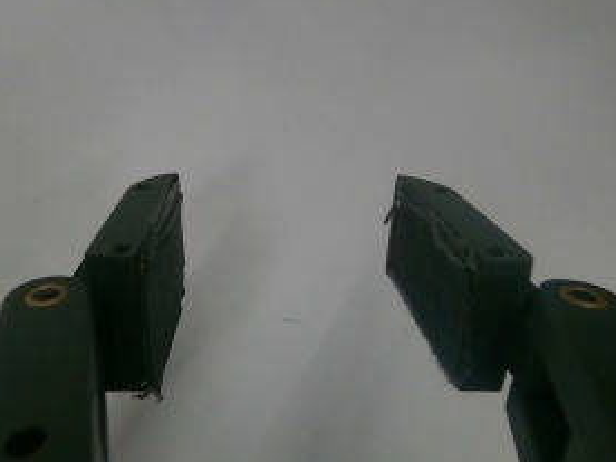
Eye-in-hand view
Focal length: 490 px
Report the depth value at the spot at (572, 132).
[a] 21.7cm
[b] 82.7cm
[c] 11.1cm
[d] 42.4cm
[a]

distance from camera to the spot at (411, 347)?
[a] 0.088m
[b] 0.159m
[b]

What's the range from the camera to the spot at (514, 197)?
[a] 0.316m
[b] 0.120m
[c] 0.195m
[c]

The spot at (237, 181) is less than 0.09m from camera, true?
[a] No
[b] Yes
[a]

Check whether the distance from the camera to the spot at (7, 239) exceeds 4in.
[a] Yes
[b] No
[a]

